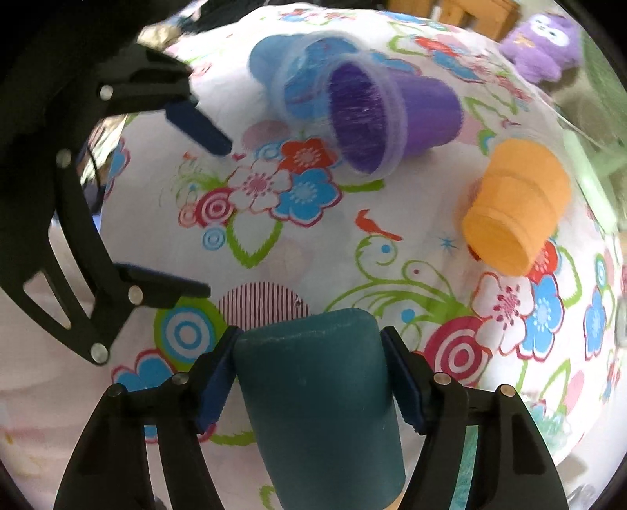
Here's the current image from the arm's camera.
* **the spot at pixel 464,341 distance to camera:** 12.7 cm
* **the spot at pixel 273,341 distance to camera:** 8.2 cm
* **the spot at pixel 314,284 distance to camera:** 13.8 cm
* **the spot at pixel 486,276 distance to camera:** 13.4 cm
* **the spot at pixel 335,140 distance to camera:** 15.2 cm
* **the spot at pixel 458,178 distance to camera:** 14.7 cm
